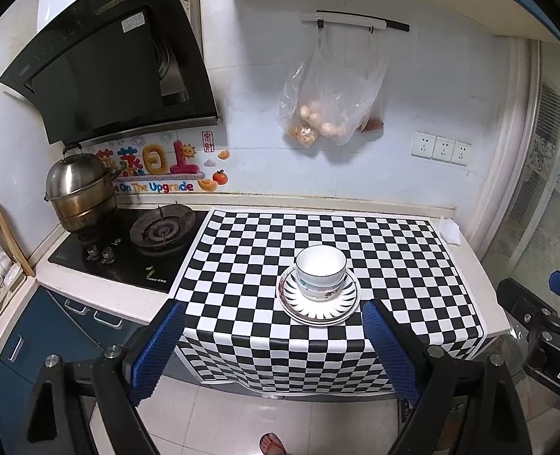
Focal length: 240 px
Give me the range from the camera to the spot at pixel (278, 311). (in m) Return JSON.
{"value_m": 0.565}
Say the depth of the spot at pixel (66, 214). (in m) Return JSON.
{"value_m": 0.639}
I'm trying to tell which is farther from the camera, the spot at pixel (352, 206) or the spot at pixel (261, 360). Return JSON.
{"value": "spot at pixel (352, 206)"}
